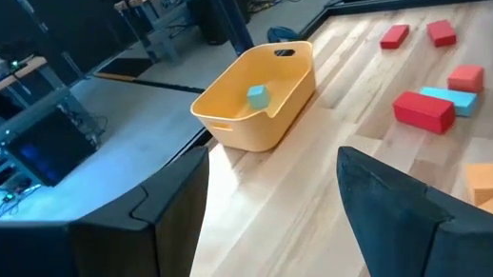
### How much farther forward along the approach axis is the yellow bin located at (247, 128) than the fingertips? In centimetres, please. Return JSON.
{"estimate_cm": 29}

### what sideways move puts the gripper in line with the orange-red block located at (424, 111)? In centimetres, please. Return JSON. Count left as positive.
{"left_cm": -19}

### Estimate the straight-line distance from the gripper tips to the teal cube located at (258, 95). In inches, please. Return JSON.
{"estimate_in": 17}

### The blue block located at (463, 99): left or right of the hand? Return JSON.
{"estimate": "right"}

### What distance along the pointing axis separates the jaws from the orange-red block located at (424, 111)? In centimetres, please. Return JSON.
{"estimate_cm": 24}

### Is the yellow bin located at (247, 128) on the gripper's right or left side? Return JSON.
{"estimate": "left"}

